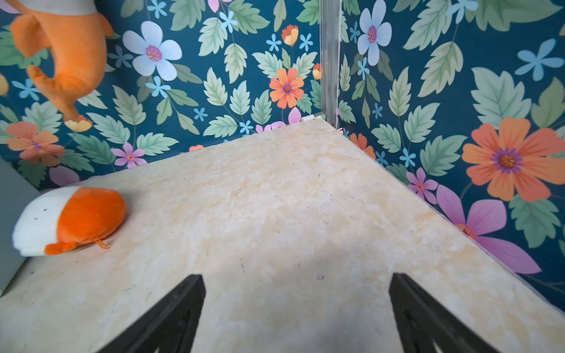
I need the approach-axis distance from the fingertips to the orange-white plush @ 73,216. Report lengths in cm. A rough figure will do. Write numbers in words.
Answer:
Thirteen centimetres
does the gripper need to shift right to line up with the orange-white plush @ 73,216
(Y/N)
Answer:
N
